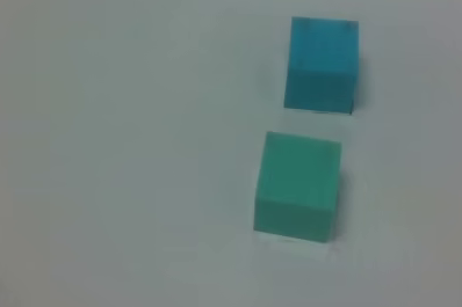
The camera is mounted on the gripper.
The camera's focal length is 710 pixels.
- tcp to the teal-green cube seen at 300,169 along the approach axis, how far
Round it.
- 9 inches
- Work out how far left or right the teal-green cube seen at 300,169 is from the claw. Round it.
- 2 inches to the right
- L/R offset to the blue block seen at 323,53 from the tips? Round it.
- 3 inches to the right
- How far should the end effector advance along its axis to be level with the blue block seen at 323,53? Round it.
- 11 inches
